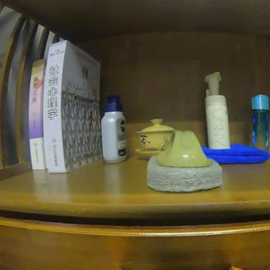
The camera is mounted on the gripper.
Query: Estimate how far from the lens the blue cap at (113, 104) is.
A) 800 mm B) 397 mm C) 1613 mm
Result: B
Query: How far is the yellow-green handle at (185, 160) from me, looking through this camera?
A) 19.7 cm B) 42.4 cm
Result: A
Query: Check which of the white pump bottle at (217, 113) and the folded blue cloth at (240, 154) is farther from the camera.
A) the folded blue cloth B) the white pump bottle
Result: B
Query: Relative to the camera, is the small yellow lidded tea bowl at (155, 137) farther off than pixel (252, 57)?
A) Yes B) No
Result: B
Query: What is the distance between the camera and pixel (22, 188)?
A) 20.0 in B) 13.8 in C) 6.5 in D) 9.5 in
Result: D
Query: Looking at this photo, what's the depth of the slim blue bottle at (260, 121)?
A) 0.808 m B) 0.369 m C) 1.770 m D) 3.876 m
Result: B
